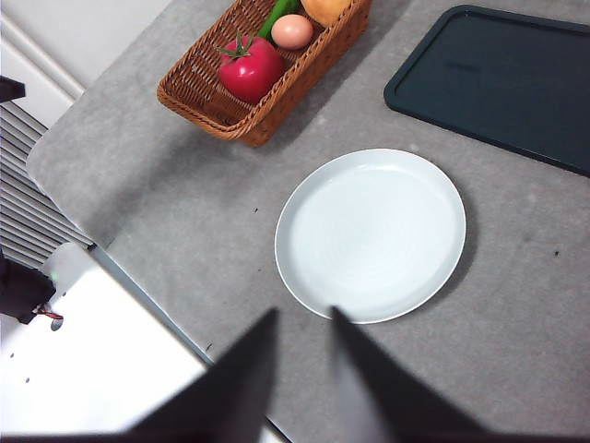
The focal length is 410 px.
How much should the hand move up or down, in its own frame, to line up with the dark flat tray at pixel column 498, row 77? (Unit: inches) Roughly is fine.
up: 2
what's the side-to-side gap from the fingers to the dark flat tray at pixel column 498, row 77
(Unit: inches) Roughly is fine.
right: 8
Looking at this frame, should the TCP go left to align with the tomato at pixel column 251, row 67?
yes
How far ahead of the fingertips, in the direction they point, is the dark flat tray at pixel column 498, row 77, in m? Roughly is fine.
0.36
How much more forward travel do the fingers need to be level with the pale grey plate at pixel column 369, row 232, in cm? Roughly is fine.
28
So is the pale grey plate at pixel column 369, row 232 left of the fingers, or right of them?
right
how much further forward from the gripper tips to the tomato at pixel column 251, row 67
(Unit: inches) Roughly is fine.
16
